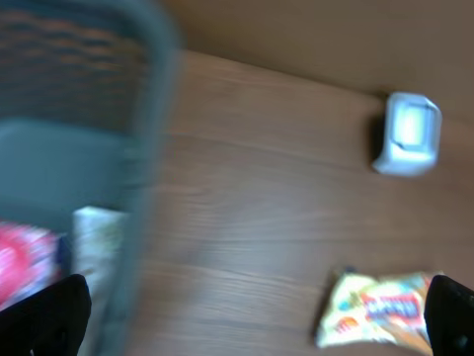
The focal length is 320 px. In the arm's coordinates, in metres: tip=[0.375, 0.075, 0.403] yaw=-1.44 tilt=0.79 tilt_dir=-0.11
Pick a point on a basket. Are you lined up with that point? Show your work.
Basket: at (56, 68)
Going straight down, the gripper lands at: (185, 281)
Error right in the picture ~ -0.161 m
Error up in the picture ~ 0.222 m
Picture right, in the arm's axes = (cos(yaw), sin(yaw)) = (cos(-1.44), sin(-1.44)) = (0.130, -0.991)
Picture up, in the arm's axes = (-sin(yaw), cos(yaw)) = (0.991, 0.130)
Move = error right * picture right + error up * picture up = -0.161 * (0.130, -0.991) + 0.222 * (0.991, 0.130) = (0.199, 0.188) m
Goal = tip + move = (0.375, 0.075) + (0.199, 0.188) = (0.574, 0.263) m
Length of the move = sqrt(0.199**2 + 0.188**2) = 0.274 m
Lined up (within 0.02 m)? 0.274 >= 0.02, so no
